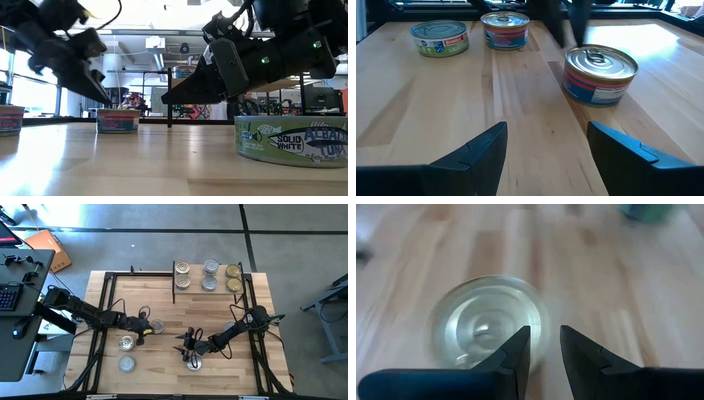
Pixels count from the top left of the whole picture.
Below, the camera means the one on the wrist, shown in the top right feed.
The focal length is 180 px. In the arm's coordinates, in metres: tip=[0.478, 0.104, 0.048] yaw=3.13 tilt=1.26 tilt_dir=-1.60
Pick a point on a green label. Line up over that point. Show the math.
Green label: pixel (444, 51)
Going straight down, the gripper lands at: (544, 175)
Offset right in the picture ~ -0.151 m
Offset up in the picture ~ 0.193 m
Picture right, in the arm's axes = (cos(yaw), sin(yaw)) = (cos(3.13), sin(3.13)) = (-1.000, 0.012)
Picture up, in the arm's axes = (-sin(yaw), cos(yaw)) = (-0.012, -1.000)
Move = offset right * picture right + offset up * picture up = -0.151 * (-1.000, 0.012) + 0.193 * (-0.012, -1.000) = (0.149, -0.195) m
New position = tip + move = (0.478, 0.104) + (0.149, -0.195) = (0.627, -0.091) m
Length of the move = sqrt(0.149**2 + (-0.195)**2) = 0.245 m
Lined up to begin with (within 0.02 m)? 0.245 >= 0.02, so no
